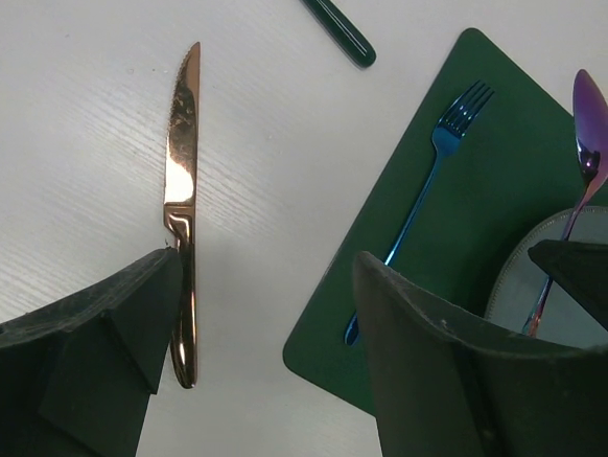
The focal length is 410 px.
Operator: Measure the sideways offset of the plate at pixel 567,325 from the jaws.
Robot: Just about 24.4 cm to the right.
Operator: What lateral offset do the fingertips have to make up to be aligned with the placemat at pixel 511,176?
Robot: 19.2 cm to the right, more or less.
Operator: Quick check: fingertips to the green handle at pixel 344,32, along the approach axis, how far?
Robot: Roughly 19.5 cm ahead of the tips.
Operator: how far till the fingertips are even with the blue utensil handle at pixel 351,336
Robot: Close to 3.3 cm.
